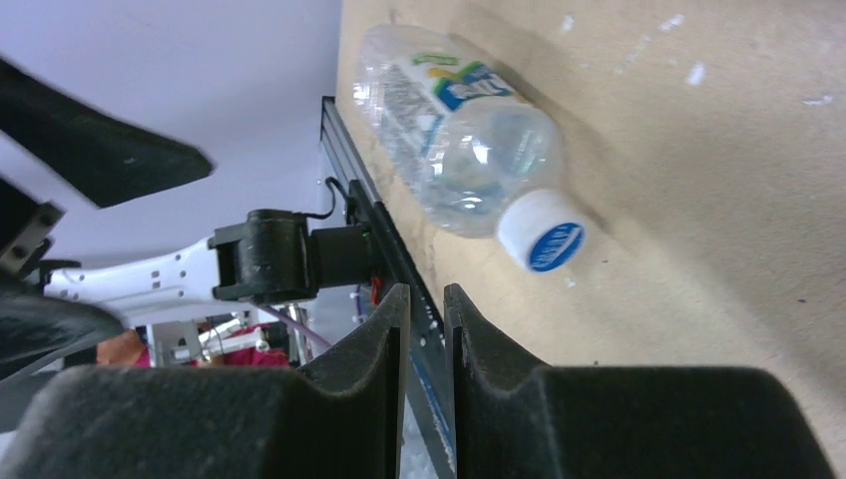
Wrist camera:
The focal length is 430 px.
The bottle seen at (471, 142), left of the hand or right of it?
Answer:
Right, judging by the image.
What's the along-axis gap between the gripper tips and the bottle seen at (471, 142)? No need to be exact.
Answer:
About 0.06 m along the axis.
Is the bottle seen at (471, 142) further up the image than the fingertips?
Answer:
Yes.
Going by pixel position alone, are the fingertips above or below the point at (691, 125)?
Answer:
The fingertips appear below the point at (691, 125) in the photo.
